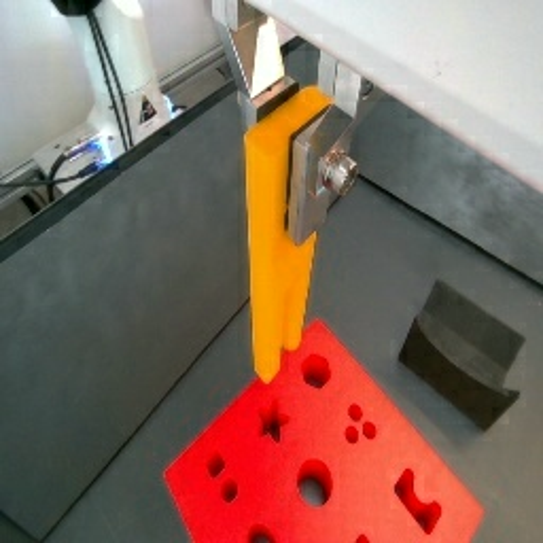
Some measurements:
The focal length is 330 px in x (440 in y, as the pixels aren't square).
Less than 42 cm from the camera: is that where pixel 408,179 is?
no

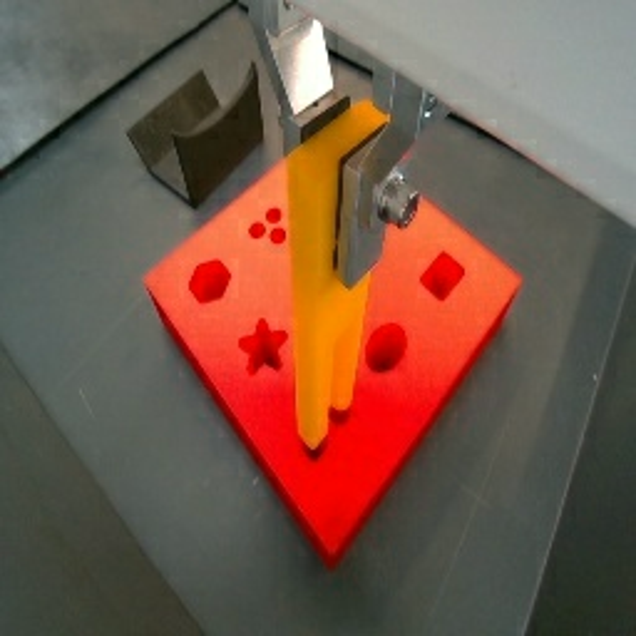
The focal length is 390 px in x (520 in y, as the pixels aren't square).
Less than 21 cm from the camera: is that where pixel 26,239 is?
no

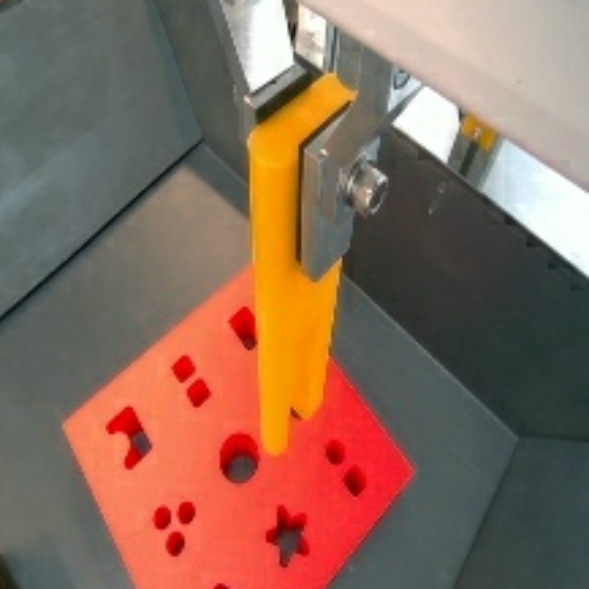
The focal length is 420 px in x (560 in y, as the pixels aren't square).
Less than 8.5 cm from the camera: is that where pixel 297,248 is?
no

